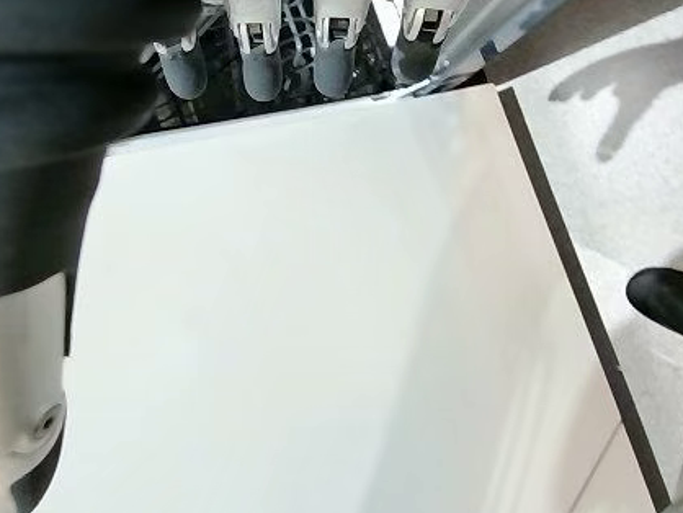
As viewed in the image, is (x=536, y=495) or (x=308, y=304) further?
(x=536, y=495)

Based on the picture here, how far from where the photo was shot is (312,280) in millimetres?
405

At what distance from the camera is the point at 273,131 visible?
1.379 ft

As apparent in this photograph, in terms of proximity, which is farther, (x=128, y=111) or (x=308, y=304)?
(x=308, y=304)

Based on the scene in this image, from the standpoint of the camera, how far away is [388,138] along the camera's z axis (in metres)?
0.509

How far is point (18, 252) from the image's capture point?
0.182 ft

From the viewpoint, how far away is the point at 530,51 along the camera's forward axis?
0.708 meters

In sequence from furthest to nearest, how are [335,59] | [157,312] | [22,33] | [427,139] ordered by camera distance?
[427,139] → [157,312] → [335,59] → [22,33]

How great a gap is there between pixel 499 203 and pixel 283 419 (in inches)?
14.06

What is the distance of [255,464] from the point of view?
33.7 cm

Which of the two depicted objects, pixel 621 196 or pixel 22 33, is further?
pixel 621 196

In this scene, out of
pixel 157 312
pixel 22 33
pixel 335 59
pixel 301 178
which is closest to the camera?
pixel 22 33

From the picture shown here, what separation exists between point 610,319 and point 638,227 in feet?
0.409

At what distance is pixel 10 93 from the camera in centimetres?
4.6

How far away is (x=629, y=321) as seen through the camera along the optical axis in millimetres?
715

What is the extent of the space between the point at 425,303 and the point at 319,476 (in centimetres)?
18.3

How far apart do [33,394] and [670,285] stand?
2.349 feet

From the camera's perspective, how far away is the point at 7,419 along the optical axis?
6.8 cm

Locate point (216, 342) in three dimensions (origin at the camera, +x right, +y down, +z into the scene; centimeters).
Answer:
(-8.4, 5.8, 34.0)

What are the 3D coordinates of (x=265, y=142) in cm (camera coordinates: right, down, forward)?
(-6.2, -9.3, 41.2)

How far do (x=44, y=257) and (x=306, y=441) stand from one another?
33.2 cm

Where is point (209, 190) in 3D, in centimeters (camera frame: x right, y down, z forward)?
(-9.6, -4.9, 36.5)

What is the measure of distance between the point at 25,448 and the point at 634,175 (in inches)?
28.49
